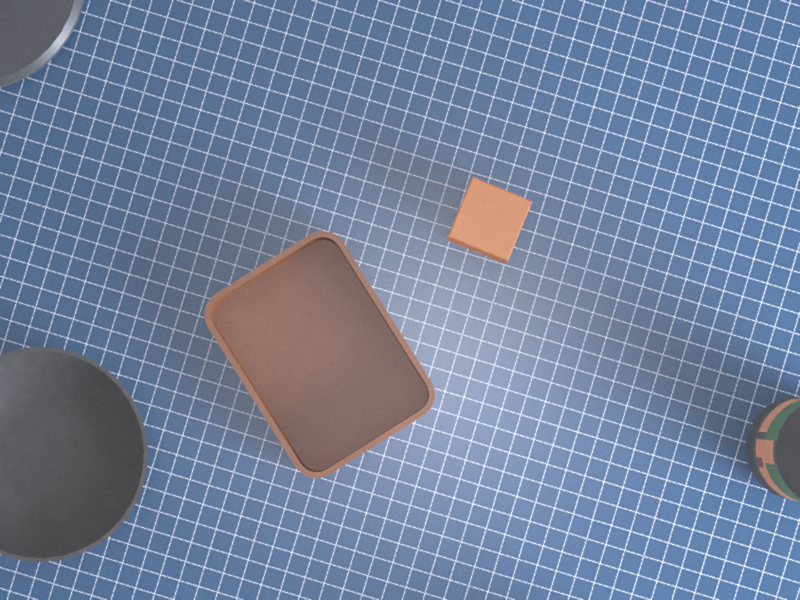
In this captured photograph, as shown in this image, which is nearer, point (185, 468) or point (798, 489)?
point (798, 489)

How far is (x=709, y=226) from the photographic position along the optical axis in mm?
2005

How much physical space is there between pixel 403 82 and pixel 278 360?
8.87 inches

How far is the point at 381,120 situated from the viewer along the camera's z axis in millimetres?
2006

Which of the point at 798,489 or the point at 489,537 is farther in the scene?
the point at 489,537

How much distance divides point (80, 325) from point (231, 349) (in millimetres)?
113

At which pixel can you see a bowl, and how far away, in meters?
[65, 454], 1.990 meters

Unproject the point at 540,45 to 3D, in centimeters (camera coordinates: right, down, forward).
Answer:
(10.4, -18.9, 200.9)

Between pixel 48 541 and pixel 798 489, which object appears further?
pixel 48 541

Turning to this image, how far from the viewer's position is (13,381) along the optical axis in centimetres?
198.3

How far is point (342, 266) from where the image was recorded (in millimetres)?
1998

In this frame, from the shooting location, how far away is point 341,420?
1.994m

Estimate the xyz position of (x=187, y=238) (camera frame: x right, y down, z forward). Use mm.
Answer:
(-157, -45, 2001)

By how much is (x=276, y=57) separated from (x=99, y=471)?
1.089 feet

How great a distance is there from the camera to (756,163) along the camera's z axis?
200.7 cm

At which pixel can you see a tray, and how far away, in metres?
[319,354], 1.996 metres

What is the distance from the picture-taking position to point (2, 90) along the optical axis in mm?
2004

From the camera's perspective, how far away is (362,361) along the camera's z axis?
1996 millimetres

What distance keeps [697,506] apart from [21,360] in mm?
507
